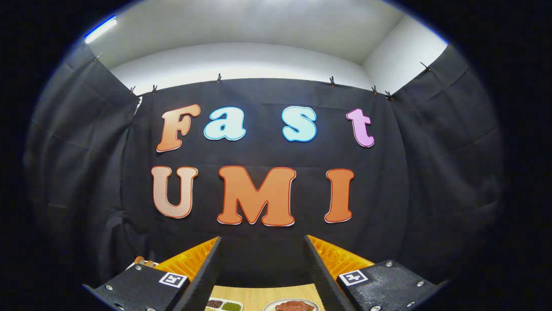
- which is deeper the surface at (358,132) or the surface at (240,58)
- the surface at (240,58)
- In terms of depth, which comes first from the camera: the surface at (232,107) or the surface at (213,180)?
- the surface at (213,180)
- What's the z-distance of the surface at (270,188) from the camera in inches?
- about 29.4 inches
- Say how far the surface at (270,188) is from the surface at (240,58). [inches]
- about 48.5 inches
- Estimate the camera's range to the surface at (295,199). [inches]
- about 29.0 inches
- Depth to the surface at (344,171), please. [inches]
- about 31.0 inches
